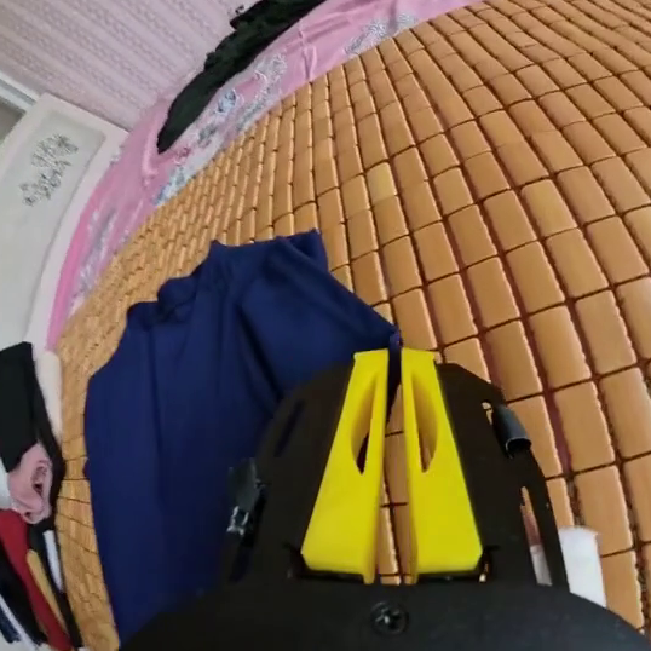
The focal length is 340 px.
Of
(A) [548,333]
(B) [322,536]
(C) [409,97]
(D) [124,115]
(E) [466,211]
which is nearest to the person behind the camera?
(B) [322,536]

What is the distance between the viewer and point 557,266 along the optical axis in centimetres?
15.4

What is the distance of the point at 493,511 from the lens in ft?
0.188

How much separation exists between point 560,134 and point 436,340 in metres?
0.170

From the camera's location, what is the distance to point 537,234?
0.546 feet

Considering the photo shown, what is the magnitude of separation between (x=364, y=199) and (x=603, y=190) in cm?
17.4

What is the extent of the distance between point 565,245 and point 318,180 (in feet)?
0.740

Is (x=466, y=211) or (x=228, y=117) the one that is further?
(x=228, y=117)

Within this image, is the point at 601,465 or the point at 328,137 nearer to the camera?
the point at 601,465

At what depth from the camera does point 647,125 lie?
0.135 metres

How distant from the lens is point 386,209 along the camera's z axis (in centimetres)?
24.3

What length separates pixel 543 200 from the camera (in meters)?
0.170

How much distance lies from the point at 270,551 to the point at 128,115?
6.563 feet

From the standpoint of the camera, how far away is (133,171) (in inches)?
37.38

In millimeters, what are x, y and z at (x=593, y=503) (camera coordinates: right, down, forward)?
(119, 81, 107)

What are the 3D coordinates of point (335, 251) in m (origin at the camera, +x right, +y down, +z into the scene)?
(0.007, -0.058, 0.263)

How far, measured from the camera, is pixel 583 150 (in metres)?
0.161

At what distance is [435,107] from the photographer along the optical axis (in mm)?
253

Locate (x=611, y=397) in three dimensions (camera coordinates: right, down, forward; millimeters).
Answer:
(132, 32, 118)

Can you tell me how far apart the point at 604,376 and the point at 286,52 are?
727 millimetres

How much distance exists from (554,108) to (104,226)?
3.849 ft

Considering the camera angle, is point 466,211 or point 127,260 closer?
point 466,211

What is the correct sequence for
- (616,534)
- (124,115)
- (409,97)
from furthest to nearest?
(124,115) > (409,97) > (616,534)
